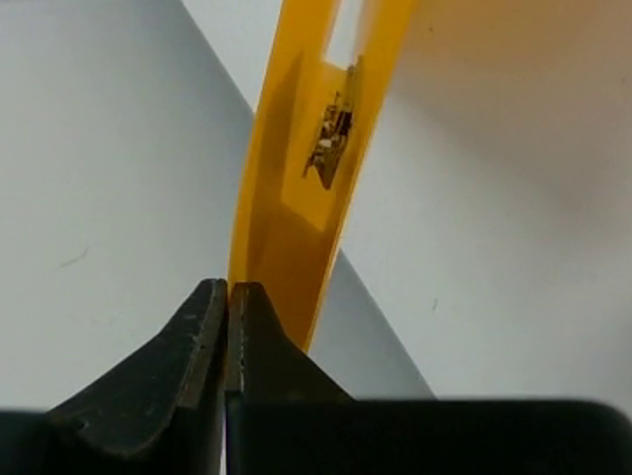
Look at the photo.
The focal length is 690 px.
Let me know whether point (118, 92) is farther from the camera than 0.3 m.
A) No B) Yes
B
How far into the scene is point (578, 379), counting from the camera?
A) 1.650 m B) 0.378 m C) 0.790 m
B
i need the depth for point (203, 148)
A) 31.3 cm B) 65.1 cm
B
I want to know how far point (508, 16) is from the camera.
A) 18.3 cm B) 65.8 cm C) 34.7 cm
C
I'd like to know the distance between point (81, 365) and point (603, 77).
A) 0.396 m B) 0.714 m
A
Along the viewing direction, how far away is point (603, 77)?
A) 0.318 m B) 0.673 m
A
